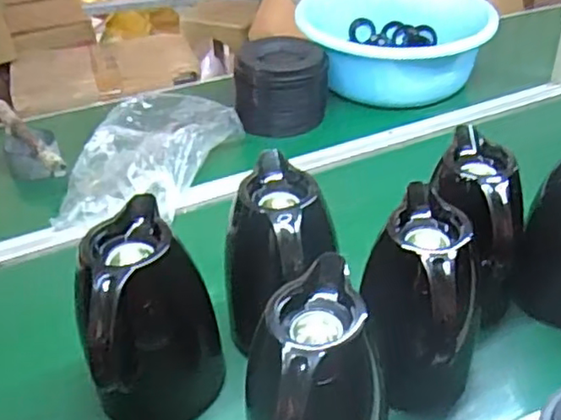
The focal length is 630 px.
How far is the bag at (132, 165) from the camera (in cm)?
93.2
